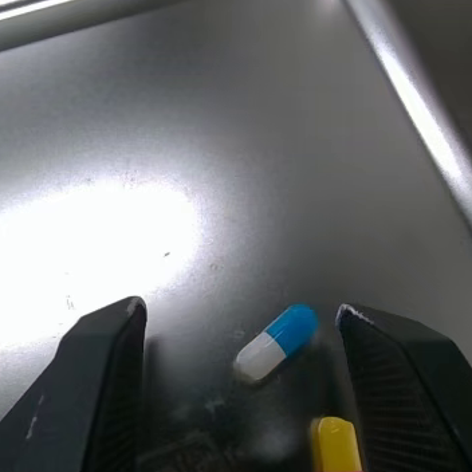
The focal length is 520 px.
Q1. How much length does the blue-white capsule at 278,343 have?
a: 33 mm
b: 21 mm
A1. b: 21 mm

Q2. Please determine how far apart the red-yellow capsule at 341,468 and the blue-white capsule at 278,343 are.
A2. 28 mm

